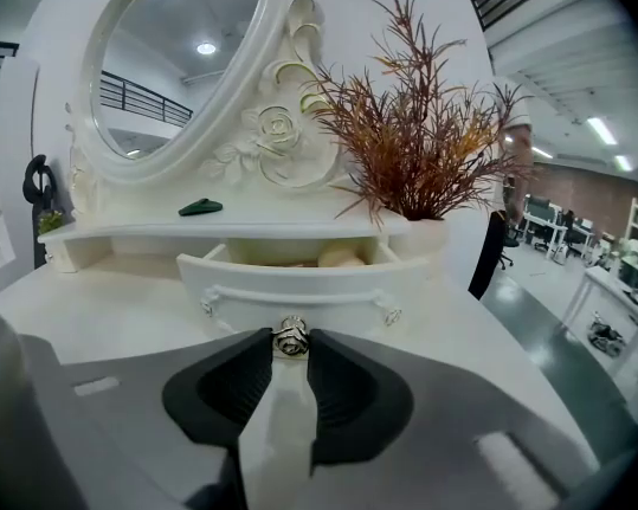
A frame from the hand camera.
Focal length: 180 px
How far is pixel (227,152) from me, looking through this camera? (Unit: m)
about 0.211 m
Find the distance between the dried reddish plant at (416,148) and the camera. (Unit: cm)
about 14.7 cm
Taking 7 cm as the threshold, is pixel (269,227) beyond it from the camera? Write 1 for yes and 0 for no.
1
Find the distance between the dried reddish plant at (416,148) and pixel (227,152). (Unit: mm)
about 237 mm
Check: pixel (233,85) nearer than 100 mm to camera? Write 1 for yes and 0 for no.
0
